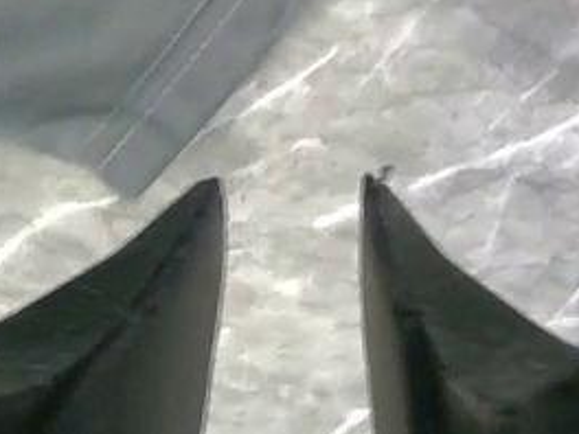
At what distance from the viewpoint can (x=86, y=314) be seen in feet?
0.301

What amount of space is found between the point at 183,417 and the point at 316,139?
120 millimetres

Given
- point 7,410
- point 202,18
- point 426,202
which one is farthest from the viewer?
point 426,202

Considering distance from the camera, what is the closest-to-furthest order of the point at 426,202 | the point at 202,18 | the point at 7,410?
the point at 7,410, the point at 202,18, the point at 426,202

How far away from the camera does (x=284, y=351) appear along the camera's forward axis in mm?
283

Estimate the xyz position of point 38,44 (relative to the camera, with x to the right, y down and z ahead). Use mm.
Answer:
(-61, -42, 209)

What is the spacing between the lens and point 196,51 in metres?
0.209

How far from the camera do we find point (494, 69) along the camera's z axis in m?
0.210

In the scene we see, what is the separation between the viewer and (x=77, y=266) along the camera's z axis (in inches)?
10.22

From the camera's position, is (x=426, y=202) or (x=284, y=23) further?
(x=426, y=202)

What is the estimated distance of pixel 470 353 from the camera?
3.07 inches

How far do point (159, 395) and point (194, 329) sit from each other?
0.079 feet

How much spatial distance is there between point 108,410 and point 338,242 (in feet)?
0.574

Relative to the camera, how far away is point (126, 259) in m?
0.109

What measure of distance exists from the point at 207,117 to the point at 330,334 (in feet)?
0.293

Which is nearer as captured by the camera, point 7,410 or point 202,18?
point 7,410

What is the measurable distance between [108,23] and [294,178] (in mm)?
65

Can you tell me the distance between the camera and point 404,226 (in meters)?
0.120

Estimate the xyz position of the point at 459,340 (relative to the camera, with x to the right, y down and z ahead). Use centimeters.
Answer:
(1.6, 1.1, 8.3)

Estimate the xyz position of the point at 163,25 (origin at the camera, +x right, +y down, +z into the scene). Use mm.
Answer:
(-30, -46, 204)

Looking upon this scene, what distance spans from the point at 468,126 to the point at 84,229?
11.1 cm

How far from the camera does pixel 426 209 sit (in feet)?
0.792
